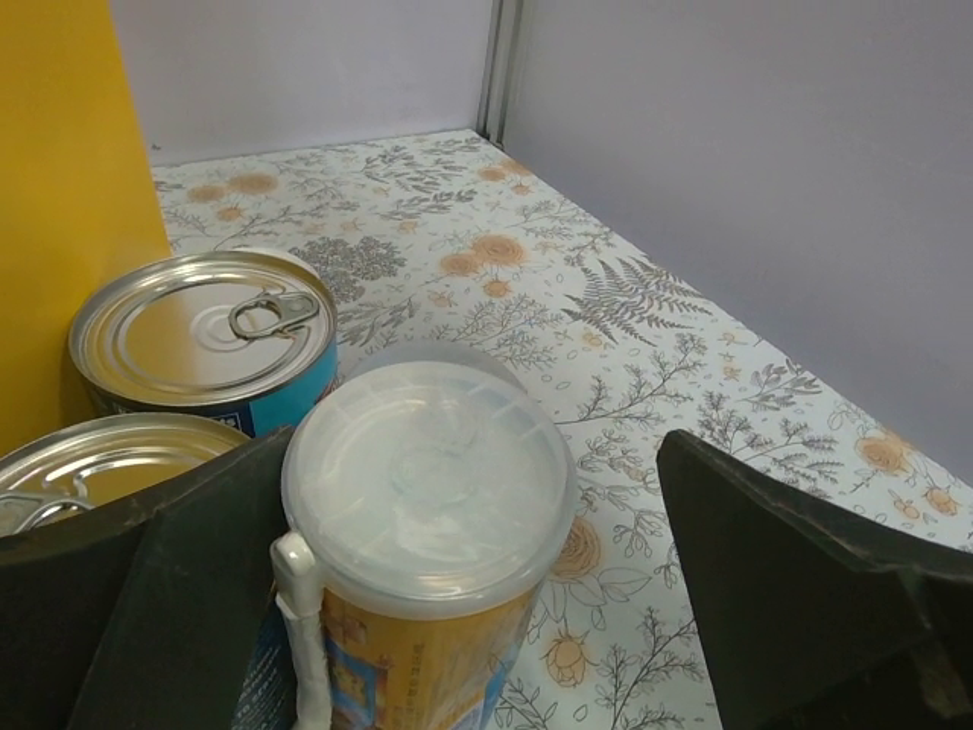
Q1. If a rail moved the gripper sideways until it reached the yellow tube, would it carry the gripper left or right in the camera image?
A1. Left.

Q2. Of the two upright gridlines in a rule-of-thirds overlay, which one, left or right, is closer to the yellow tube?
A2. Left.

